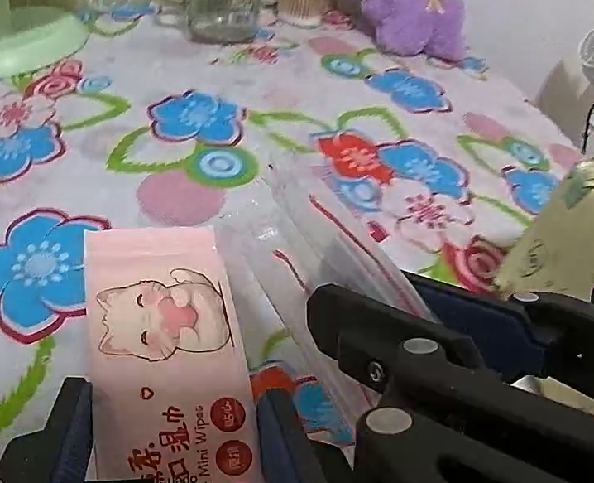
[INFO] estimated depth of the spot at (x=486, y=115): 47 cm.
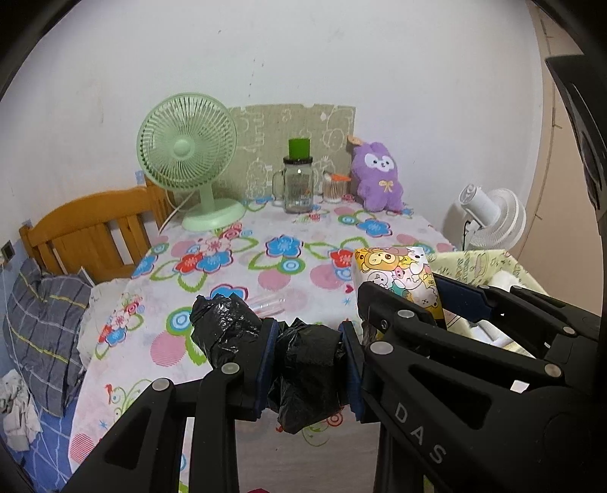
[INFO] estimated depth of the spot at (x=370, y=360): 6 cm.
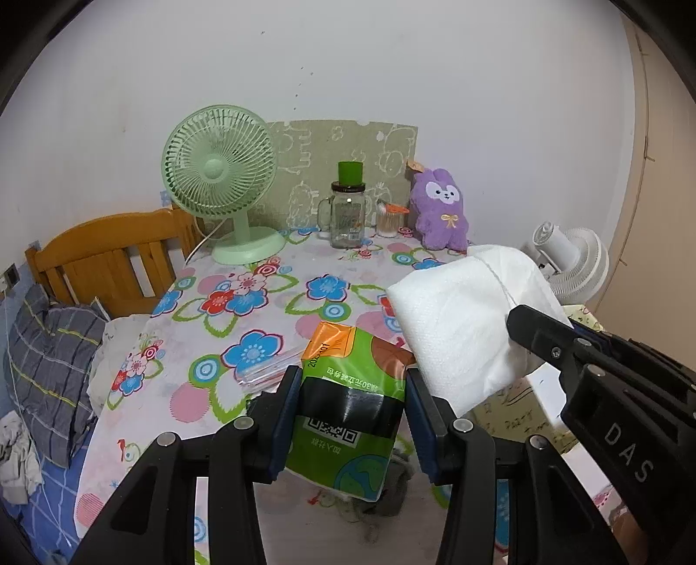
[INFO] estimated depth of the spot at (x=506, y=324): 12 cm.
